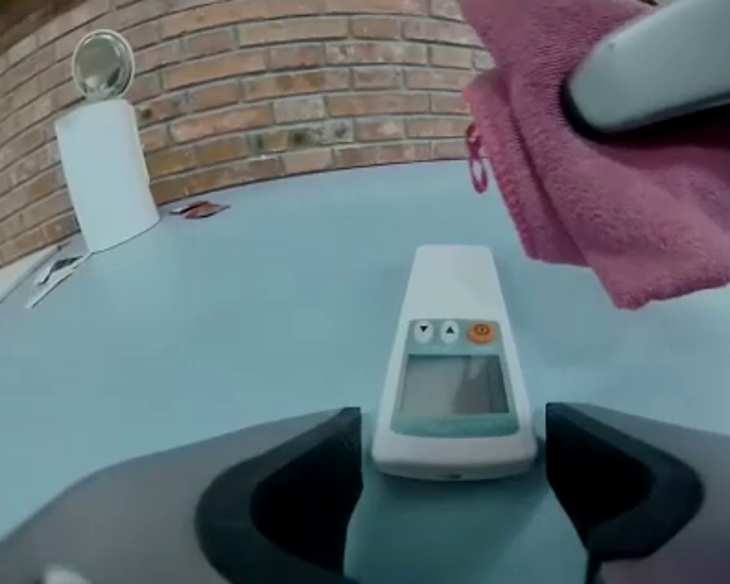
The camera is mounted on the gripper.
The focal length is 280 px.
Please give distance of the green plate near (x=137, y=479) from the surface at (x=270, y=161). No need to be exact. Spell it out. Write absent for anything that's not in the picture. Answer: absent
Checking: how far is the pale blue table near (x=225, y=325) from my camera right now? No need to be exact. Spell it out. Write absent for anything that's not in the picture. Answer: nineteen centimetres
Which of the two, the surface at (x=463, y=220) or the surface at (x=612, y=70), is further from the camera? Answer: the surface at (x=463, y=220)
Estimate the real-world distance between the remote control near (x=450, y=362) and the surface at (x=212, y=397). No need to be exact. Spell it out. Write absent for anything that's not in the picture. Answer: twelve centimetres
